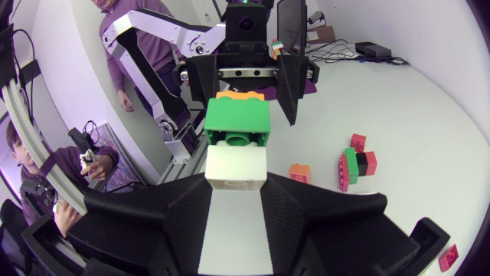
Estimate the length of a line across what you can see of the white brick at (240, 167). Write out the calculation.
Physical size ≈ 3.4 cm
Endpoints: (205, 166), (265, 169)
Size in pixels = sqrt((265 - 205)^2 + (169 - 166)^2) = 60 px
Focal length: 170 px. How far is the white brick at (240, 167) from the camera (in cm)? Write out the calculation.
Depth = focal length * physical size / size in pixels = 170 * 3.4 / 60 = 9.6 cm
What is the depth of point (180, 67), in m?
0.180
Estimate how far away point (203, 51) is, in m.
0.253
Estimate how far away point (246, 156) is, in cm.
9.9
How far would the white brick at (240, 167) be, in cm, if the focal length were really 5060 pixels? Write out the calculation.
Depth = focal length * physical size / size in pixels = 5060 * 3.4 / 60 = 286.7 cm
